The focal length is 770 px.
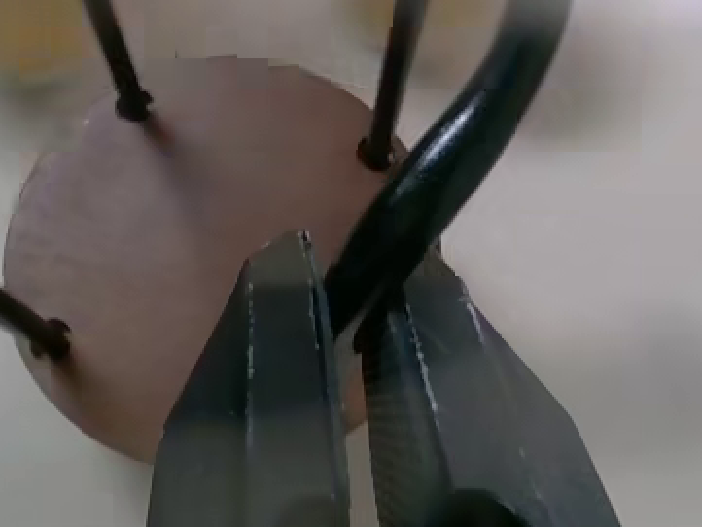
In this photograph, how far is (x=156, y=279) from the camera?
0.14 metres

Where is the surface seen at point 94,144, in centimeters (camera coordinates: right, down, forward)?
(-5.0, -2.3, 14.3)

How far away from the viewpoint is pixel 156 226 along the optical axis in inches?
5.51

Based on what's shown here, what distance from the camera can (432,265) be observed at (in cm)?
7.9

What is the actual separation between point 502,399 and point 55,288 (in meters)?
0.09

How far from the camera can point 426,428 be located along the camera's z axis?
0.07 meters

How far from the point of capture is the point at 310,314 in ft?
0.24

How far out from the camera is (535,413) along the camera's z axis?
0.07 m

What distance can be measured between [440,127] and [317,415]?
29 millimetres

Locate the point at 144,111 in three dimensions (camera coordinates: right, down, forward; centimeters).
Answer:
(-4.0, -3.0, 14.5)

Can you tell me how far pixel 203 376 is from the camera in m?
0.07

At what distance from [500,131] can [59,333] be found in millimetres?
92

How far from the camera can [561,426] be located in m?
0.07

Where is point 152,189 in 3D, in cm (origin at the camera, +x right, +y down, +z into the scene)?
(-3.7, -1.4, 14.2)

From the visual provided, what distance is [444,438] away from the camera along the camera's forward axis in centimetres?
6.5
